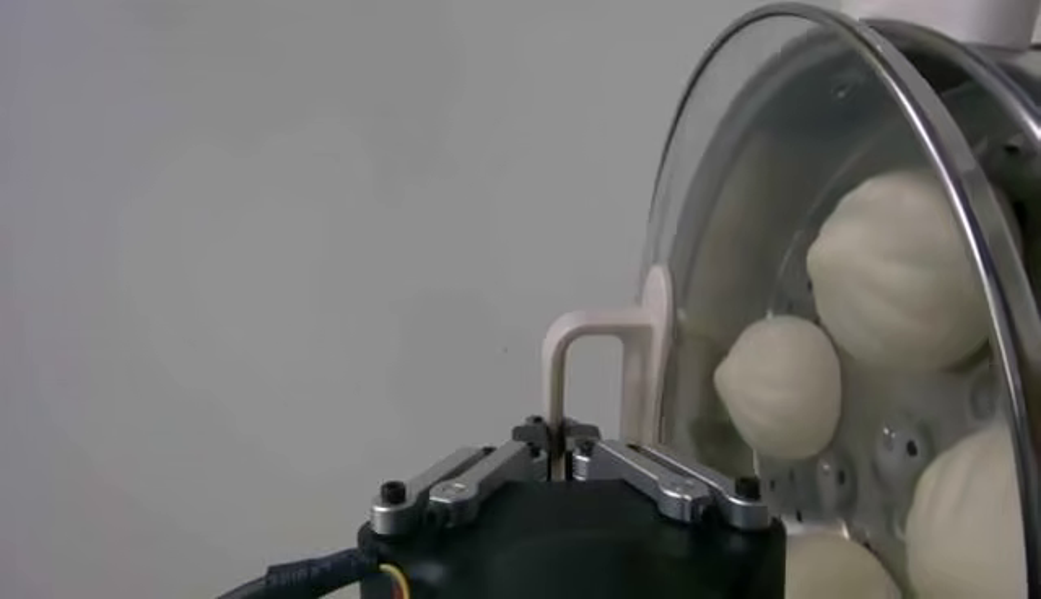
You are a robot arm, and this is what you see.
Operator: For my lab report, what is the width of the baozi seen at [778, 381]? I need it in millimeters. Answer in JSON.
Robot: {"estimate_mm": 60}
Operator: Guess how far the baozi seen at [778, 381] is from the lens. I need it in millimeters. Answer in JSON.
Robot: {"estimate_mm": 271}
